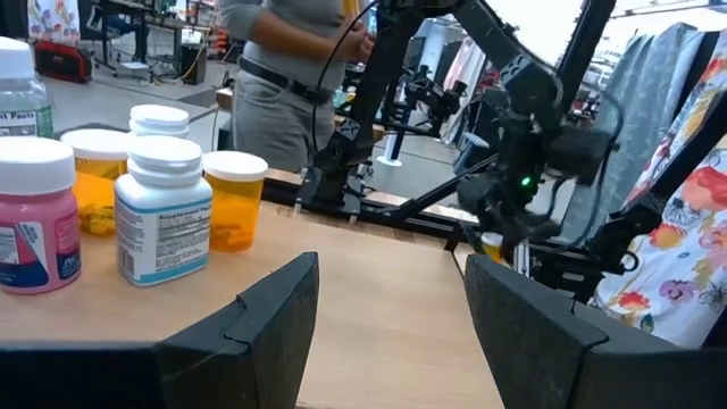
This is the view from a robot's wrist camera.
Locate the bottle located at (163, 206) relative to the gripper fingertips. Express the answer as x, y, z in centimetres on the camera axes x right, y down, z forward.
Answer: [-12.6, -2.0, 10.0]
